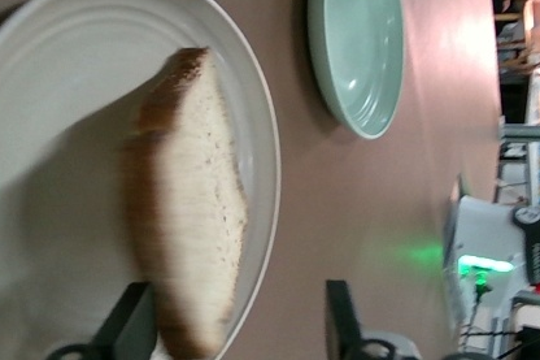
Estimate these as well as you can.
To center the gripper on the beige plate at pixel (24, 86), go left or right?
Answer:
left
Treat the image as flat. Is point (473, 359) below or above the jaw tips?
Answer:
below
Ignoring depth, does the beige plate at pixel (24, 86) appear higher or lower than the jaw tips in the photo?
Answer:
higher
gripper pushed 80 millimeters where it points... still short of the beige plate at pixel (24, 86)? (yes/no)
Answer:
no
